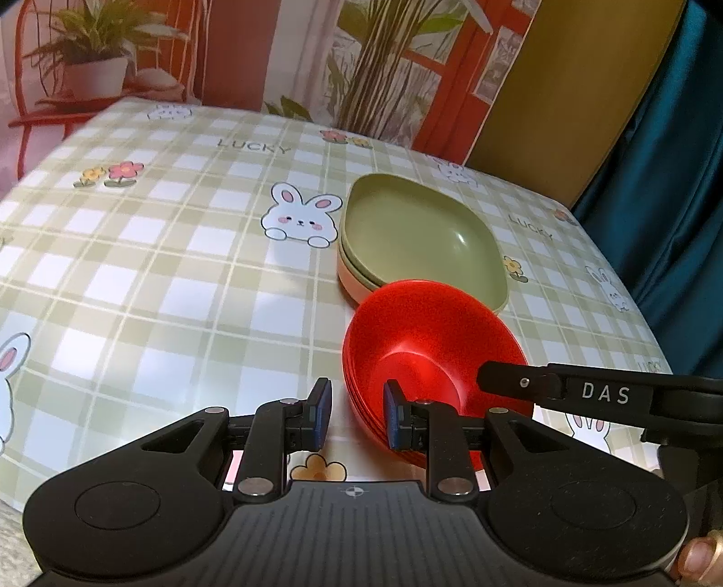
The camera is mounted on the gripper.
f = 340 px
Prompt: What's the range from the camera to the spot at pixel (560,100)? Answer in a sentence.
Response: The spot at pixel (560,100) lies at roughly 46.2 centimetres from the camera.

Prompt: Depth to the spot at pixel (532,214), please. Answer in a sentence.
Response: The spot at pixel (532,214) appears at a camera distance of 48.1 centimetres.

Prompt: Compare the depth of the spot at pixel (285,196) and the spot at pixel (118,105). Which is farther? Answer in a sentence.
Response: Seen from the camera, of the spot at pixel (285,196) and the spot at pixel (118,105) the further one is the spot at pixel (118,105).

